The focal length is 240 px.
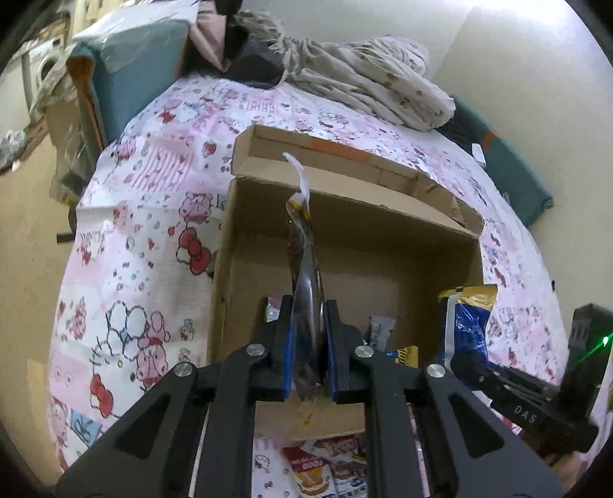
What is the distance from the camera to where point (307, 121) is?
1.846 feet

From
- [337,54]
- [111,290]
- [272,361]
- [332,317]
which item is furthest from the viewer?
[337,54]

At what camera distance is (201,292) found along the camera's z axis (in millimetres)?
242

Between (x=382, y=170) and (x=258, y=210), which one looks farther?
(x=382, y=170)

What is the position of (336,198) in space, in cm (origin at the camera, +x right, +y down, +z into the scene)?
(2.3, -3.8, 18.3)

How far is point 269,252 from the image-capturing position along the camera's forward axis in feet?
0.84

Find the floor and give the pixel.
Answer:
(27, 230)

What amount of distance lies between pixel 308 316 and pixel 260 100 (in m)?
0.65

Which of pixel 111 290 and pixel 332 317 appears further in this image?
pixel 111 290

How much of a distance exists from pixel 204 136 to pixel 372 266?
35.8 centimetres

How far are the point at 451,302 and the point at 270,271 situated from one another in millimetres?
188

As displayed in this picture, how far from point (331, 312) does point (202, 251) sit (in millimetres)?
214

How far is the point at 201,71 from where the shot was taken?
0.58m

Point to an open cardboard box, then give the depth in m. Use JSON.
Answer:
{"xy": [356, 215], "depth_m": 0.205}

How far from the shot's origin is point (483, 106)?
1.17m

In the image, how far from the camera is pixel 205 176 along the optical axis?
0.34 meters

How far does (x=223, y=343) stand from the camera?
0.21 m

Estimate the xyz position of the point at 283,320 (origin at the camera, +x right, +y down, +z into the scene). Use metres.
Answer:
(-0.010, 0.031, 0.093)

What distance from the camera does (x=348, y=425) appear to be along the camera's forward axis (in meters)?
0.14
